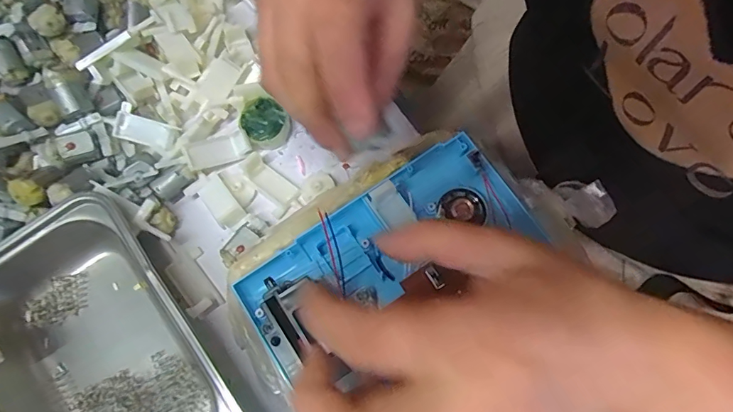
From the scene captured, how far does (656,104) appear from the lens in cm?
20.3

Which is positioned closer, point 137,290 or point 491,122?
point 137,290

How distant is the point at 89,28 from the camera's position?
303mm

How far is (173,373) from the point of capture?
267 millimetres

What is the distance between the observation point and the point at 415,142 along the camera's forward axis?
0.909 feet

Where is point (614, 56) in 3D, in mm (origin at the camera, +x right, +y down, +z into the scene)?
(114, -69, 206)

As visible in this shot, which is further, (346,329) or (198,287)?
(198,287)

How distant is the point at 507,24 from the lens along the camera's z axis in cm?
38.4

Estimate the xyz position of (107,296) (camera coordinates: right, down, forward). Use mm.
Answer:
(-165, 58, 284)

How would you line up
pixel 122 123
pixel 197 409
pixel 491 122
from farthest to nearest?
pixel 491 122
pixel 122 123
pixel 197 409

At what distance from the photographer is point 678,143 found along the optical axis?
208 mm

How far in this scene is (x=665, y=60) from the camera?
7.09 inches

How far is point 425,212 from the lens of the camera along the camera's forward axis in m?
0.263

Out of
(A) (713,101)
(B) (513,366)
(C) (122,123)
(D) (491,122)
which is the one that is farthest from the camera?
(D) (491,122)

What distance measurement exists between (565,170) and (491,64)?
0.410ft

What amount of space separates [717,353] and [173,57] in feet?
1.111

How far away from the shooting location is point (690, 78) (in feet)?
0.578

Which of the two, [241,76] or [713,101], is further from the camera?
[241,76]

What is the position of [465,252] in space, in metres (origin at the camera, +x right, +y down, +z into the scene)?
(0.040, 0.019, 0.182)

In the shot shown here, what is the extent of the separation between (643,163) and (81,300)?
453 millimetres

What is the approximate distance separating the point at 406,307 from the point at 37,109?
0.912 ft

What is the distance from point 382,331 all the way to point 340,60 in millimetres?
102

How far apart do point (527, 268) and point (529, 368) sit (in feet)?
0.125
